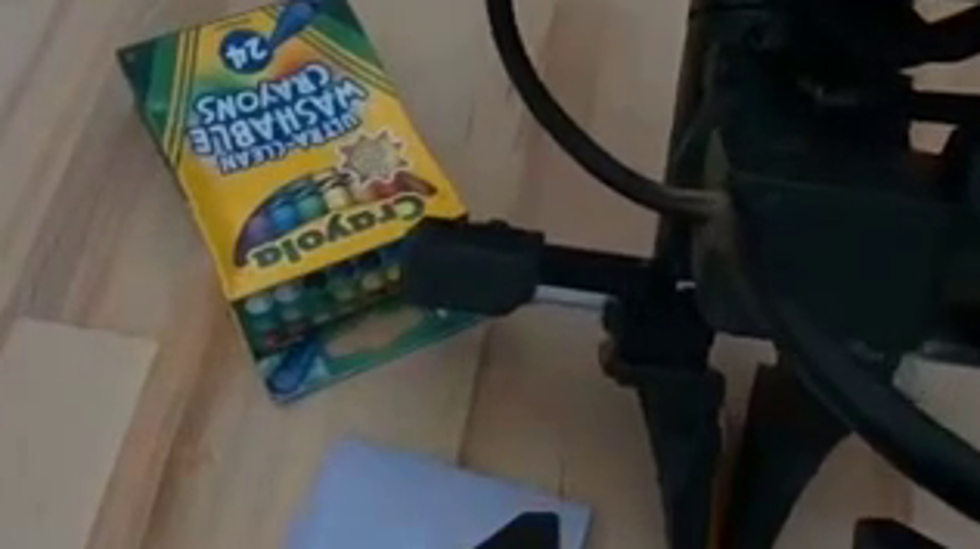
Prompt: width check, the crayon box vs 4in: is it wider
Answer yes or no.
Response: no

Prompt: What's the biggest dimension of the crayon box? Roughly is fine.
Response: Approximately 5in.

Prompt: depth of the crayon box
Roughly is fine.
Response: Roughly 12in from the viewpoint.

